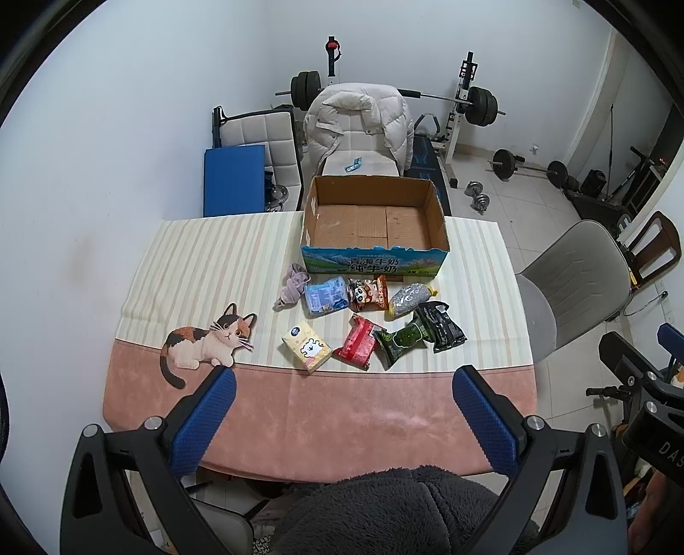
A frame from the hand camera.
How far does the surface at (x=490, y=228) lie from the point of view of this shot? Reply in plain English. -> The distance from the camera to the surface at (x=490, y=228) is 71.4 cm.
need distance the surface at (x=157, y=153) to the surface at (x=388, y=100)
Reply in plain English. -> The distance separating the surface at (x=157, y=153) and the surface at (x=388, y=100) is roughly 107.9 cm.
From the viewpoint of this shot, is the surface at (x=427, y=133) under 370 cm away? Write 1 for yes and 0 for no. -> 1
